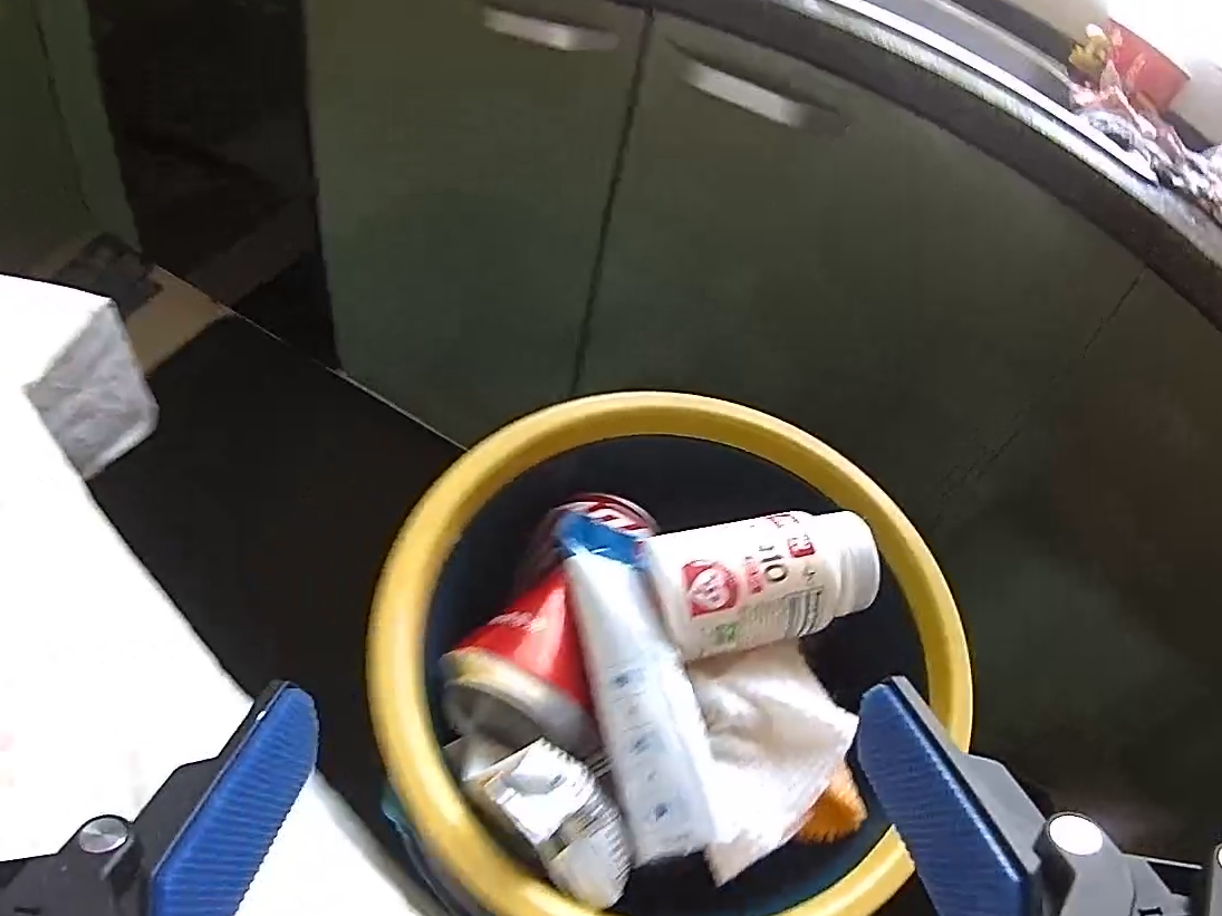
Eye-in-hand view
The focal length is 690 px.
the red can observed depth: 23cm.
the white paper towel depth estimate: 21cm.
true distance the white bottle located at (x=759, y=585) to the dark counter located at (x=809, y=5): 42cm.
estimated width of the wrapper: 3cm.
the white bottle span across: 5cm.
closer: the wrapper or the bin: The wrapper.
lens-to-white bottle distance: 23cm.
